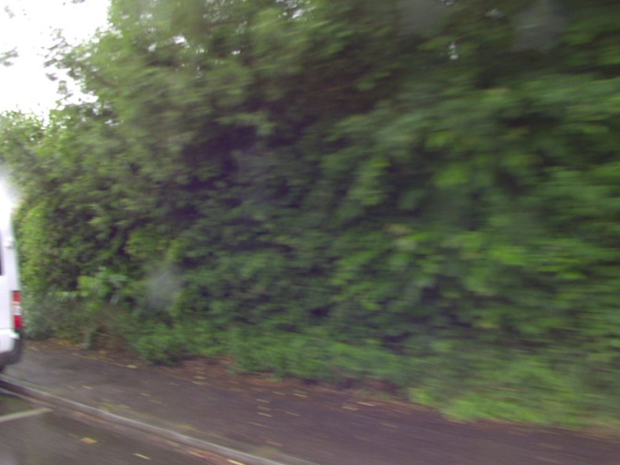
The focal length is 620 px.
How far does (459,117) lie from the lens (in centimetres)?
501

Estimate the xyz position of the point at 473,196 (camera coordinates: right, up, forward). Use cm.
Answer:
(142, 30, 576)

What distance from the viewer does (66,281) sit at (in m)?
8.99

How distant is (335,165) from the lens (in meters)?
6.25

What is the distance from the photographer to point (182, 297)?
24.7ft

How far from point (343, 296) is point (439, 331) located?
1.10 m

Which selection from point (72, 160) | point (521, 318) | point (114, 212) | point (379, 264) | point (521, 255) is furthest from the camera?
point (72, 160)

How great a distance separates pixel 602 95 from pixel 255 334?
13.4 ft

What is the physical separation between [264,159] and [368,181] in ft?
6.14

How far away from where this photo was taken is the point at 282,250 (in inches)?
267

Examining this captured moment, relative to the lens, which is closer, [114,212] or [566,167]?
[566,167]

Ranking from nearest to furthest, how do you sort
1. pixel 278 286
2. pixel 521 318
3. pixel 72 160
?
pixel 521 318
pixel 278 286
pixel 72 160

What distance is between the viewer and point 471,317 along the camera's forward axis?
18.6ft

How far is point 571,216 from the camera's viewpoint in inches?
206

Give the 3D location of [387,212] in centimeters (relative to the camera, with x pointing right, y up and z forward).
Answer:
(73, 19, 625)

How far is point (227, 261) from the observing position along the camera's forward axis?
7086 mm

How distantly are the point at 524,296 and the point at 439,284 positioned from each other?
666mm

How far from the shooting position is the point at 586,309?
16.7 ft

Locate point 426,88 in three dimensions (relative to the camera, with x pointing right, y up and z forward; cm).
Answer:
(93, 114, 527)

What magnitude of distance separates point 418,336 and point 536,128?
2.02 m

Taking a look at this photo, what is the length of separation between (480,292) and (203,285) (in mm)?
3253

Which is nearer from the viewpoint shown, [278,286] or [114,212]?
[278,286]

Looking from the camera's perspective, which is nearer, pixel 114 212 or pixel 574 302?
pixel 574 302
